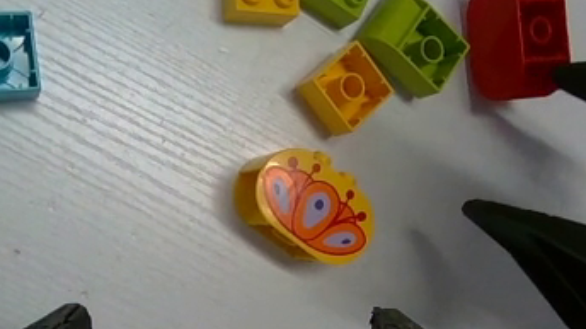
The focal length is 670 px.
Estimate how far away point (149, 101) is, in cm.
30.6
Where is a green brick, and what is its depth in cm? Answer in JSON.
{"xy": [407, 36], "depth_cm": 32.8}
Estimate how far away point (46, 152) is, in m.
0.291
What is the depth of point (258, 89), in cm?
32.5
